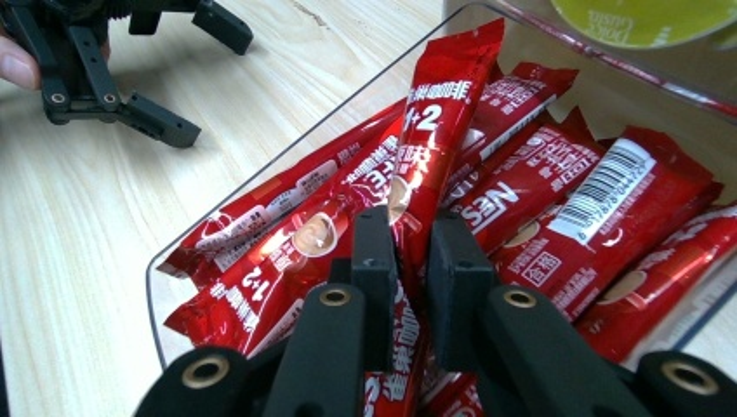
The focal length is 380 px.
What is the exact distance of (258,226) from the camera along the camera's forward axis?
0.425 ft

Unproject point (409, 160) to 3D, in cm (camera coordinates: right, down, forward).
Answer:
(1.0, -1.1, 9.1)

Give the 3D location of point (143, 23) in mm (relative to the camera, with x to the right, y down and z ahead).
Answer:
(-158, -130, 263)

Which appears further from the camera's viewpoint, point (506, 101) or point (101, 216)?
point (101, 216)

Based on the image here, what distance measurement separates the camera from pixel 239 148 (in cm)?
24.1

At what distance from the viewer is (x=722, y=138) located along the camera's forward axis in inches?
3.87

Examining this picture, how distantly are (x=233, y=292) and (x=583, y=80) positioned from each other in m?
0.131

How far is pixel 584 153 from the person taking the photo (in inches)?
4.72

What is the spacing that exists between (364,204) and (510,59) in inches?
3.27

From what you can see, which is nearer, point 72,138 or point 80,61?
point 80,61

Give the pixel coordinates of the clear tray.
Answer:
(216, 216)

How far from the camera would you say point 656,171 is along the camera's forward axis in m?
0.102

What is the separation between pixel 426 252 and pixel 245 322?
0.058 metres

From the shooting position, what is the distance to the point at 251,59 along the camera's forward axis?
0.291 meters

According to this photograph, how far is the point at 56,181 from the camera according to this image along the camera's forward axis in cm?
24.3

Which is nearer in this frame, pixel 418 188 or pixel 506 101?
pixel 418 188

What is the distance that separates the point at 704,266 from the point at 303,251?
104mm

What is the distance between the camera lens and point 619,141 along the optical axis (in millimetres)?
108
